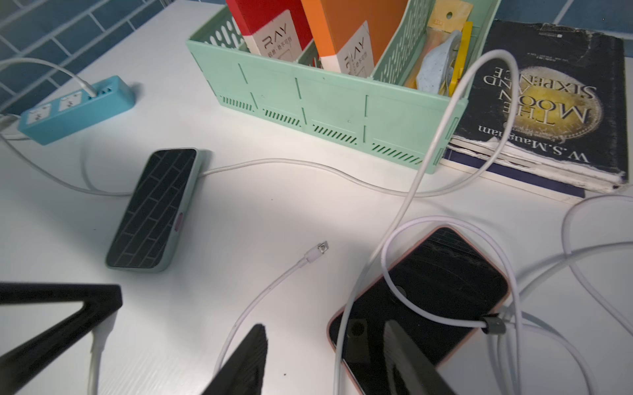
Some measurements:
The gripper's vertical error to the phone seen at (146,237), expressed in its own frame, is 5.4 cm down.
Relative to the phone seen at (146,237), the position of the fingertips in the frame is lower.
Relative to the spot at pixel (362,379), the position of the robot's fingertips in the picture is higher.
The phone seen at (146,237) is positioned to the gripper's left.
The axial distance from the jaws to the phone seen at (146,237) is 14.3 cm.
